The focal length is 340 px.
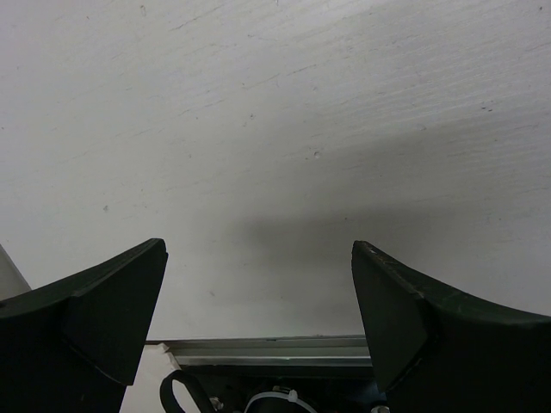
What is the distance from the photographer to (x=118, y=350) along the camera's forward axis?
10.6 cm

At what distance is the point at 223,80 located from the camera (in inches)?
7.40

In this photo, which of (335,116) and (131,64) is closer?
(335,116)

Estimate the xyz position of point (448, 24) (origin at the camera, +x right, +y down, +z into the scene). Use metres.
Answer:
(0.078, -0.081, 0.146)

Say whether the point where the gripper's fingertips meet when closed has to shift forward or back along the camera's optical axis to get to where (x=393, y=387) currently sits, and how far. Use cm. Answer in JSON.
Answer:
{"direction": "back", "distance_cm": 5.0}

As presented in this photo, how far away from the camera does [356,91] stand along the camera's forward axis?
6.67 inches

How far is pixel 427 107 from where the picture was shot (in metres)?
0.163

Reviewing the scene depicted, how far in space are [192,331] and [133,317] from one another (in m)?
0.191

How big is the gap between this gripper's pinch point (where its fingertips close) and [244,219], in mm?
77

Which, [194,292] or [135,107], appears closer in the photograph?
[135,107]

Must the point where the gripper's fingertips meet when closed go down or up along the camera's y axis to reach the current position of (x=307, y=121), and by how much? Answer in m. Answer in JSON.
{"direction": "up", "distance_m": 0.065}

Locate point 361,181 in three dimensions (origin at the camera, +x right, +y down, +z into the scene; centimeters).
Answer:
(5.2, -1.6, 18.9)

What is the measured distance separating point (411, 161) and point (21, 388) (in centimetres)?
17.6

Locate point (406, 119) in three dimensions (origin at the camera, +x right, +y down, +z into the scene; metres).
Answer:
(0.069, -0.045, 0.168)

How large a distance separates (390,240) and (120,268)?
15.1 centimetres

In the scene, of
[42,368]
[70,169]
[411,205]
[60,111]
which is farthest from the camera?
[70,169]

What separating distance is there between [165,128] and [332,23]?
11.6cm

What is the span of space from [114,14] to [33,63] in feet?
0.256

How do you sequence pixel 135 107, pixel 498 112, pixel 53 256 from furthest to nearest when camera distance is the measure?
pixel 53 256 > pixel 135 107 > pixel 498 112

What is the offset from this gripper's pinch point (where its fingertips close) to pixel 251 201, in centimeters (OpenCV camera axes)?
(-0.6, -2.2, 6.8)

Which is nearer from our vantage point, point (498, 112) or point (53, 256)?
point (498, 112)

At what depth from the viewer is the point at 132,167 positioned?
0.772ft

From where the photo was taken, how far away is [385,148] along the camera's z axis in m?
0.177

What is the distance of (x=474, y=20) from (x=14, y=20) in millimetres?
262

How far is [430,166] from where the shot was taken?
0.174 metres

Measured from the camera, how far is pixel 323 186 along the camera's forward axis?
197 millimetres

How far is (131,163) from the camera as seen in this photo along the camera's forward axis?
0.766 feet
